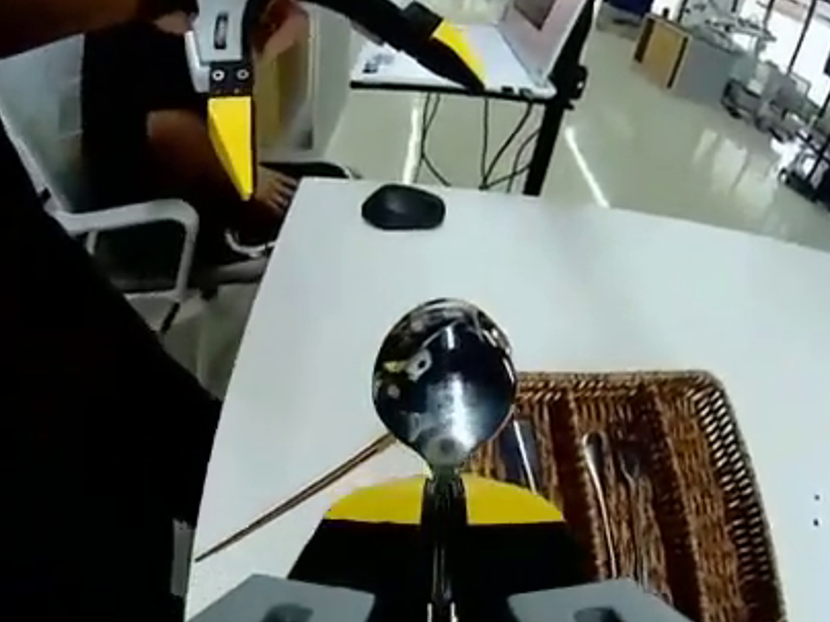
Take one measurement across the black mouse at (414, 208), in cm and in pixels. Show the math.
Physical size ~ 10.0 cm
Endpoints: (362, 208), (444, 208)
Apparent size = 444 - 362 = 82 px
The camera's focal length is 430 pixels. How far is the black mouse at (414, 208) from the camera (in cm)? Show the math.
Distance from the camera = focal length * physical size / apparent size = 430 * 10.0 / 82 = 52.4 cm
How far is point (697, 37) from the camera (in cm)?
354.9
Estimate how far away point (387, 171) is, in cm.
205.2
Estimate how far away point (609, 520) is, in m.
0.291
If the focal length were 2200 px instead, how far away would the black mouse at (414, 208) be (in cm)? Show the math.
Distance from the camera = focal length * physical size / apparent size = 2200 * 10.0 / 82 = 268.3 cm
